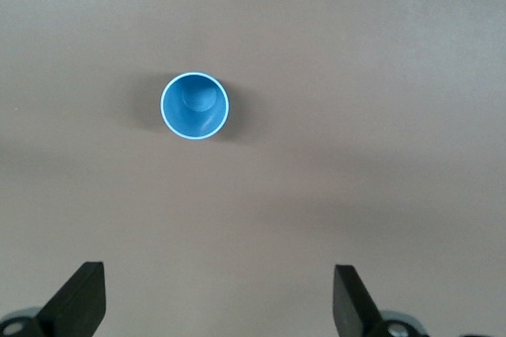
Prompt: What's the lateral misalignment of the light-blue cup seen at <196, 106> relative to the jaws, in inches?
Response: left 2.4 inches

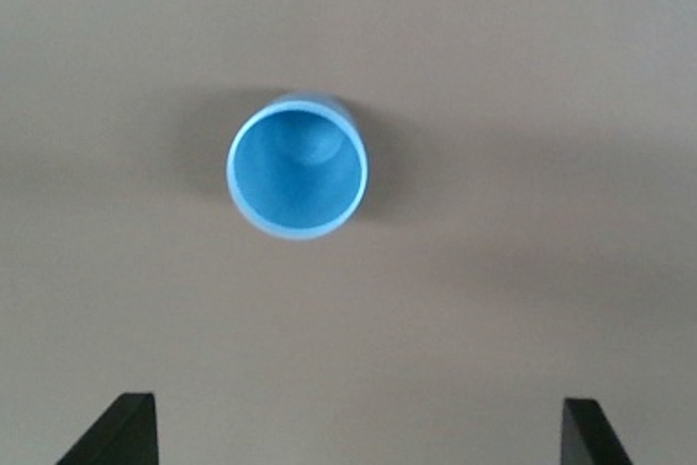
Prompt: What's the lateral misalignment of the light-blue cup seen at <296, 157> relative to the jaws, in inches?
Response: left 2.6 inches

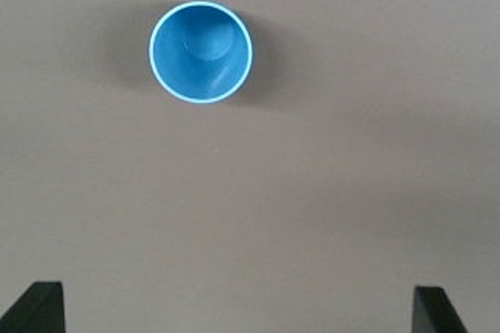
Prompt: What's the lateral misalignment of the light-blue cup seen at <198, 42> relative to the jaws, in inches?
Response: left 2.5 inches

